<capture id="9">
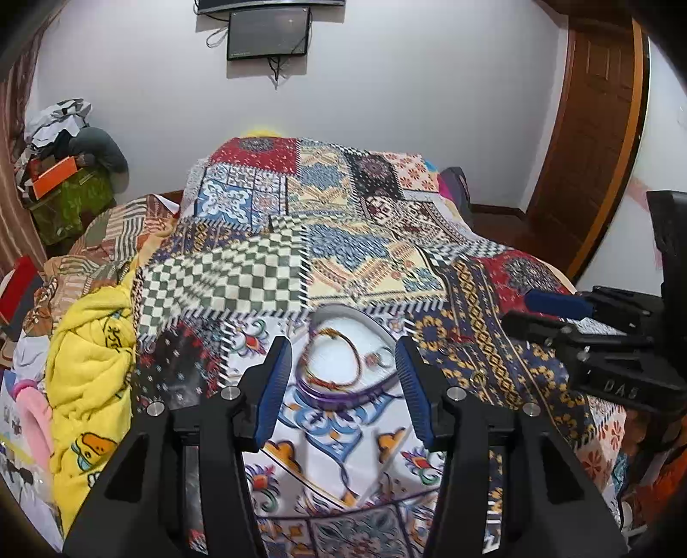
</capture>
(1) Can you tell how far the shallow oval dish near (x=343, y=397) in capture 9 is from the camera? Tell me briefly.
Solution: Around 196 millimeters.
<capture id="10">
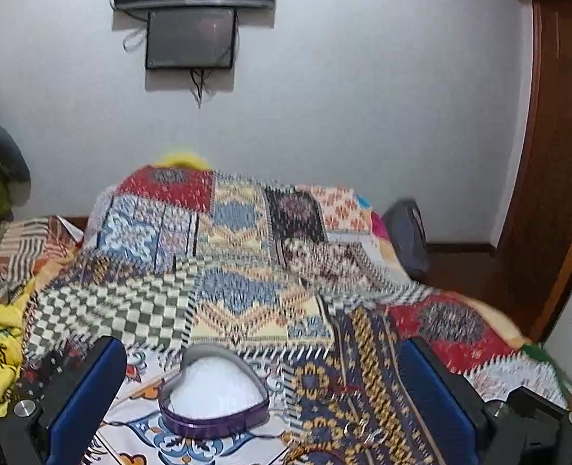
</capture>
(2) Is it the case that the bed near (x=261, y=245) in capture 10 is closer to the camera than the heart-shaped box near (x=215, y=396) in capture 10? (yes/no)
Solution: No
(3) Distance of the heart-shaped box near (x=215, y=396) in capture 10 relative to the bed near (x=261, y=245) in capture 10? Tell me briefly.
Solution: Around 480 millimeters.
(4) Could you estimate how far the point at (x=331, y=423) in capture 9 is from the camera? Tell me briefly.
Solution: The camera is 201 millimeters from the point at (x=331, y=423) in capture 9.
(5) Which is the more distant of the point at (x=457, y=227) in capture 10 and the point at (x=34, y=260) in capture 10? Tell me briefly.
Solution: The point at (x=457, y=227) in capture 10 is the more distant one.
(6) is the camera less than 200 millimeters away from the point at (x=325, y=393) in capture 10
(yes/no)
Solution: No
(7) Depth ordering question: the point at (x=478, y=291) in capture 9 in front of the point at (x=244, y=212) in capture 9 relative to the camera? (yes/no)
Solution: Yes
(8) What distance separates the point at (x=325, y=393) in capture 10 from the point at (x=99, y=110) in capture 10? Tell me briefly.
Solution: Estimated: 1557 millimeters.
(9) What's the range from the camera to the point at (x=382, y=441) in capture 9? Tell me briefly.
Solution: Around 191 millimeters.
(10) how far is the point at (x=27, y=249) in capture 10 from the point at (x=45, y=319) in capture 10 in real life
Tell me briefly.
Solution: It's about 651 millimeters.
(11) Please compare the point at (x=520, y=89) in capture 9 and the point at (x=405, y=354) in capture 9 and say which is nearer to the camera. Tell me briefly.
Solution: I'd say the point at (x=405, y=354) in capture 9.
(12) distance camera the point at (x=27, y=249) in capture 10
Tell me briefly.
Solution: That's 789 millimeters.
